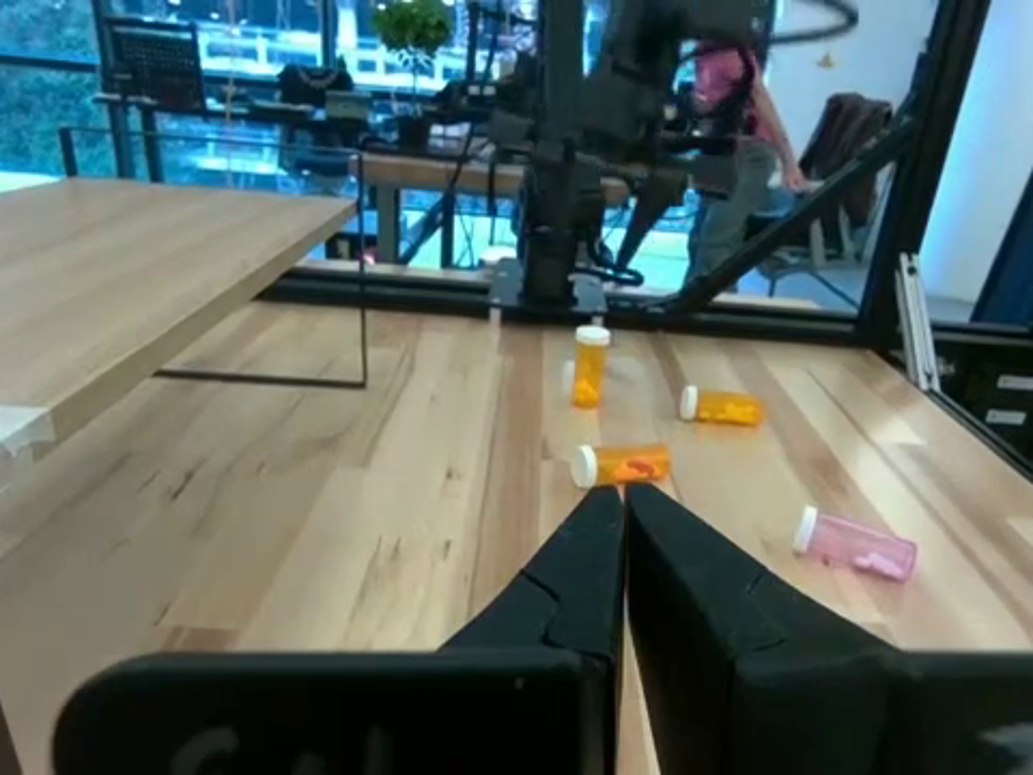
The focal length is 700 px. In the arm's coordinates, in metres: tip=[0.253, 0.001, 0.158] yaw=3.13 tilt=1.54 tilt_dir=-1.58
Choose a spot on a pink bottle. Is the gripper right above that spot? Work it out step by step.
Pink bottle: pixel (833, 539)
Where the gripper would land: below the image
Error right in the image ≈ 0.166 m
Error up in the image ≈ 0.250 m
Image right, in the arm's axes = (cos(yaw), sin(yaw)) = (cos(3.13), sin(3.13)) = (-1.000, 0.012)
Image up, in the arm's axes = (-sin(yaw), cos(yaw)) = (-0.012, -1.000)
Move = error right × image right + error up × image up = 0.166 × (-1.000, 0.012) + 0.250 × (-0.012, -1.000) = (-0.169, -0.248) m
Goal = tip + move = (0.253, 0.001) + (-0.169, -0.248) = (0.084, -0.247) m
Distance to move = √((-0.169)² + (-0.248)²) = 0.300 m
Lined up (within 0.02 m)? 0.300 ≥ 0.02, so no
